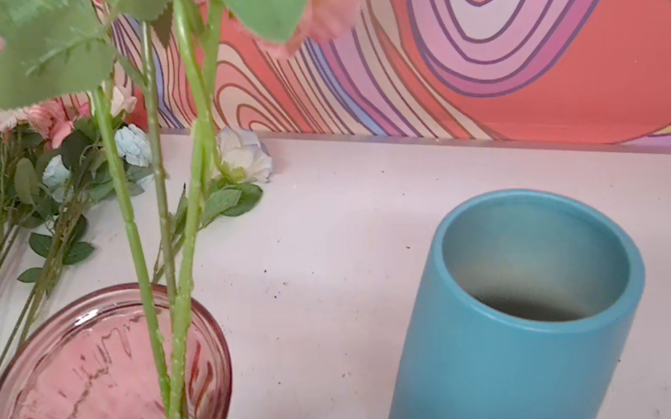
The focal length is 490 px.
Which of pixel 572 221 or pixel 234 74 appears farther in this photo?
pixel 234 74

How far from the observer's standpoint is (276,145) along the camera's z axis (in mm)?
652

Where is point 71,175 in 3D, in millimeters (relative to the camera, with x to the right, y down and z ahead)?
(-323, -40, 549)

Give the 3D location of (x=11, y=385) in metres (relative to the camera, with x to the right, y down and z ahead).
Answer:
(-0.136, 0.069, 0.177)

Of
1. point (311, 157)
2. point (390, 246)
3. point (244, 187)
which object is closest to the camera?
point (390, 246)

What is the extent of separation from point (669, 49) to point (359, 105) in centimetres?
30.2

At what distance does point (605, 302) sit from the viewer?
0.711 feet

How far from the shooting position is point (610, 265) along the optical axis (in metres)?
0.22

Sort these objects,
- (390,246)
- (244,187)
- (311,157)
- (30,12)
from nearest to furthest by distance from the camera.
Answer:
(30,12), (390,246), (244,187), (311,157)

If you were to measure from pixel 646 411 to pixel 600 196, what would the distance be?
0.22m

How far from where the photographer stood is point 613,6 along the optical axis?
0.56 m

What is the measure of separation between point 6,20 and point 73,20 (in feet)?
0.08

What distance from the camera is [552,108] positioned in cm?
62.2

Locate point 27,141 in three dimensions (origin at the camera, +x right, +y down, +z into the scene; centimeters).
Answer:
(-39.9, -8.5, 57.1)

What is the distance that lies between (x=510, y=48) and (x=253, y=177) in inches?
11.99

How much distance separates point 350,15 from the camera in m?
0.14

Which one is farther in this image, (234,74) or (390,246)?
(234,74)

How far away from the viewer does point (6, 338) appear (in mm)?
442

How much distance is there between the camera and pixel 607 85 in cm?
59.9

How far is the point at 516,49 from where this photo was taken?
59.2 centimetres

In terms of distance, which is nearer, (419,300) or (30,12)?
(30,12)

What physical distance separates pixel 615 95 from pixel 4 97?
23.72 inches

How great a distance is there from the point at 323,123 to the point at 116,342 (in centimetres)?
50.6
